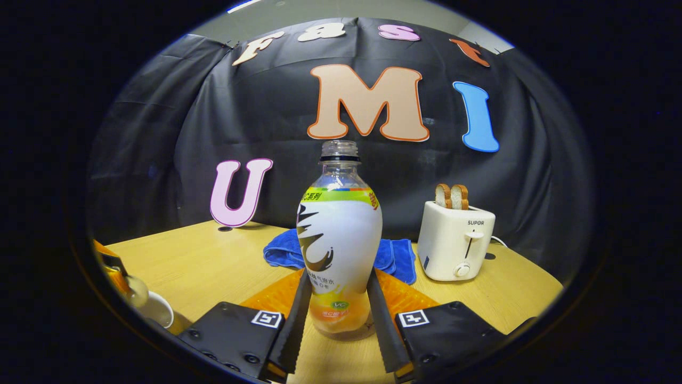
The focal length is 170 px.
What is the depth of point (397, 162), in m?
0.47
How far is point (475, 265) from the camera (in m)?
0.23
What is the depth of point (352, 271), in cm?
10.3
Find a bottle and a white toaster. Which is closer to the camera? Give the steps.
Bottle: at (339, 222), depth ~ 9.6 cm
White toaster: at (455, 232), depth ~ 24.6 cm
Comparison: 9.6 < 24.6
Closer to the camera: bottle
